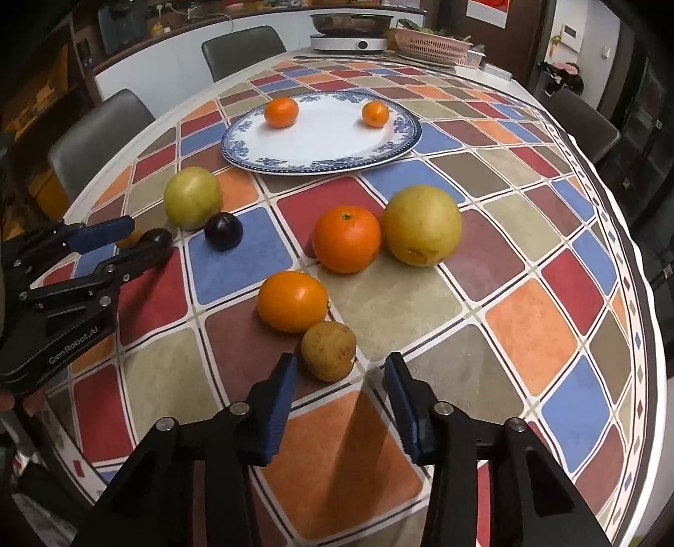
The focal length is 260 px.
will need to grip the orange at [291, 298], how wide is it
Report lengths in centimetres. 3.5 centimetres.
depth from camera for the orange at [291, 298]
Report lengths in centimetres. 12.1 centimetres.
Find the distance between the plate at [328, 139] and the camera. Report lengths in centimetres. 23.3 centimetres.
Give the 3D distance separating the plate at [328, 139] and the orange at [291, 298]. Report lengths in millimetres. 194 millimetres.
